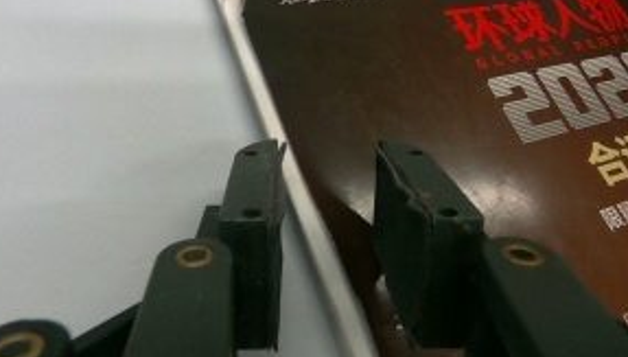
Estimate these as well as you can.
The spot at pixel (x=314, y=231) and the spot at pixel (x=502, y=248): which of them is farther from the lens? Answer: The spot at pixel (x=314, y=231)
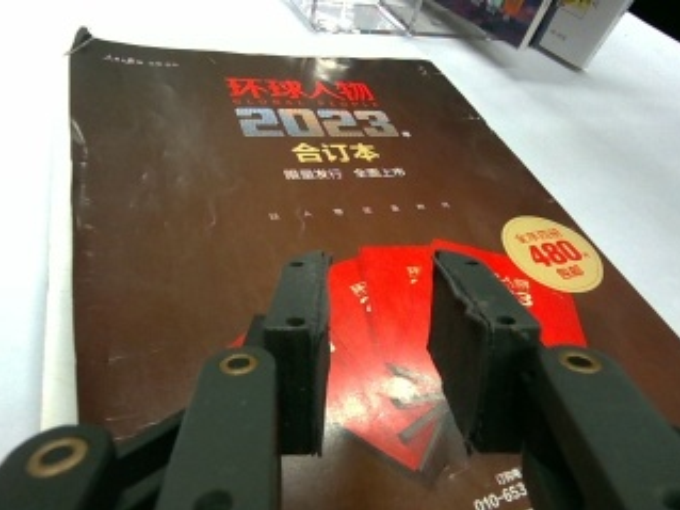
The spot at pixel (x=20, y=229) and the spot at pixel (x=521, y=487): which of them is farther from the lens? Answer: The spot at pixel (x=20, y=229)
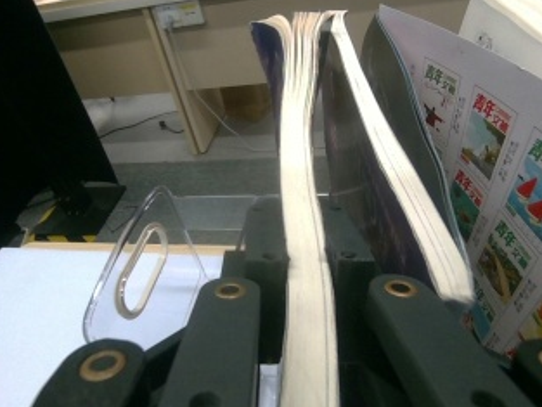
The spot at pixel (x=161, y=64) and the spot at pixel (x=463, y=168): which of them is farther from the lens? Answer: The spot at pixel (x=161, y=64)
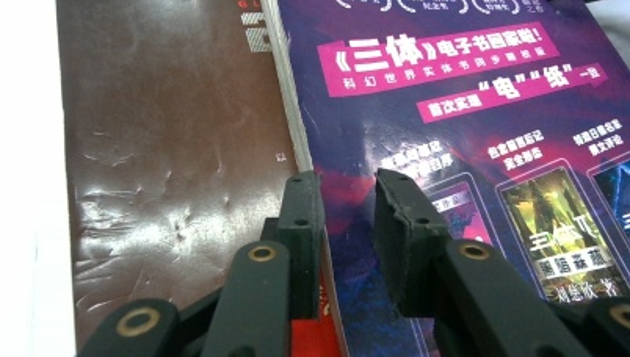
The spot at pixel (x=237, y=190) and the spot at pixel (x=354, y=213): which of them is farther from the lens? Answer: The spot at pixel (x=237, y=190)
